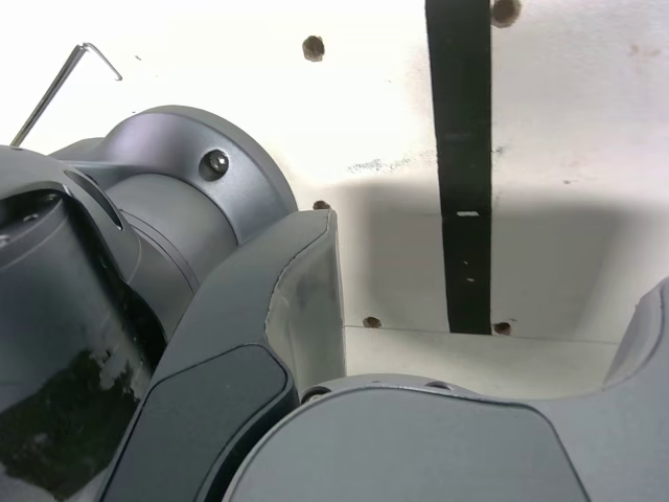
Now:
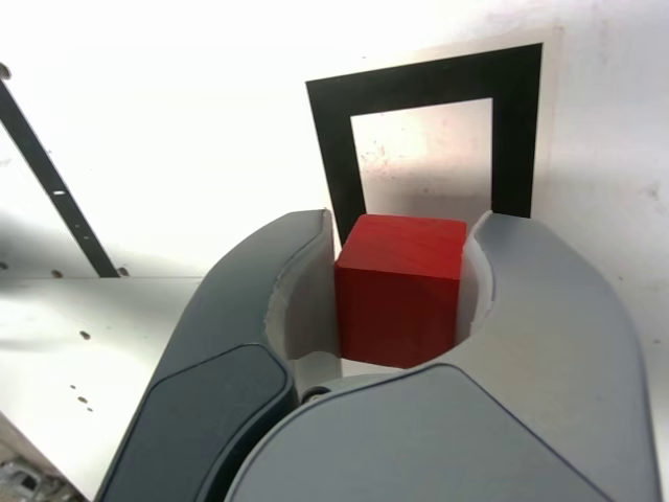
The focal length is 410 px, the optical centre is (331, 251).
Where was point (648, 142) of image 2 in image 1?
out of view
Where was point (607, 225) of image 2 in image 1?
out of view
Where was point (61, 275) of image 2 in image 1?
[378, 324]
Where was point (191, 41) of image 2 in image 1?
out of view
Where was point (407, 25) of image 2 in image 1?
out of view
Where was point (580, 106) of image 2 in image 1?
out of view
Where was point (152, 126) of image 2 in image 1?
out of view
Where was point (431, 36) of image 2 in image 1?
out of view
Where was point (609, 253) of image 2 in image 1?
out of view
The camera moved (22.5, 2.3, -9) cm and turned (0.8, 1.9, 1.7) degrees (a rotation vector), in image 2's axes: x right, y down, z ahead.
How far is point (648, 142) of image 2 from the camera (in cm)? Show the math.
Match in image 1: out of view, so can't triangulate
Depth ≈ 16.6 cm
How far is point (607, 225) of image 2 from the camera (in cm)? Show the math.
Match in image 1: out of view, so can't triangulate
Depth ≈ 18.9 cm
